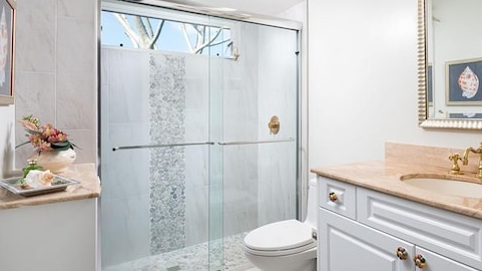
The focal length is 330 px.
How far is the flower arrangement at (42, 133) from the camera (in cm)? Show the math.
Edge pixels: (20, 120), (78, 147)
Physical size ≈ 30.1 cm
Size in the image = √((78 - 20)² + (147 - 120)²) = 64 px
Depth = focal length × physical size / size in the image = 330 × 30.1 / 64 = 155.2 cm
